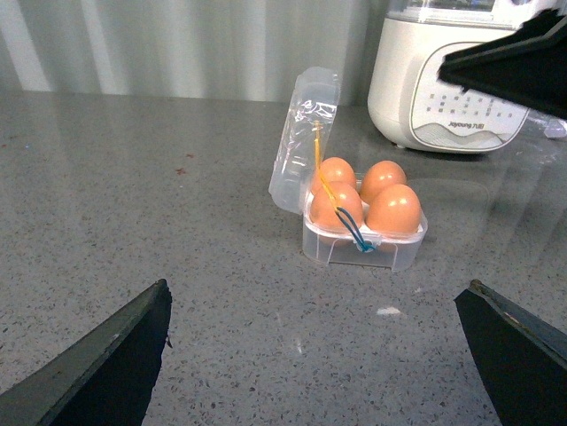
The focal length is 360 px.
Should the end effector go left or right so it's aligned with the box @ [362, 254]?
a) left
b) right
b
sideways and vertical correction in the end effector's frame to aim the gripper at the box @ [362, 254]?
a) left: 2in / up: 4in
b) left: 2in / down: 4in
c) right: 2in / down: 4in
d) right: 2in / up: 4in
c
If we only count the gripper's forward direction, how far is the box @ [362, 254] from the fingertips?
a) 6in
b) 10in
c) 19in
a
